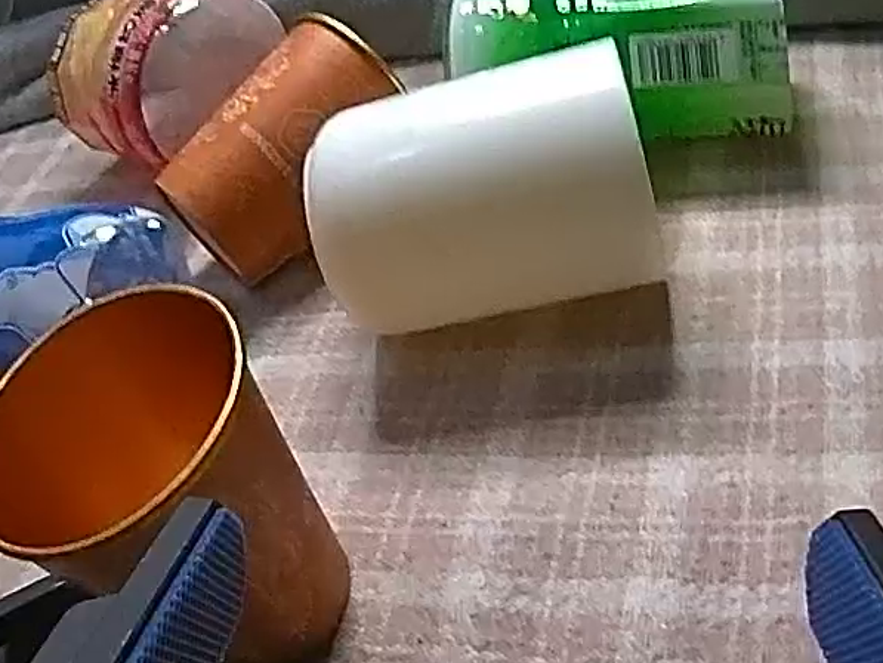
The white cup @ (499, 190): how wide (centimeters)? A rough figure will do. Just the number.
9
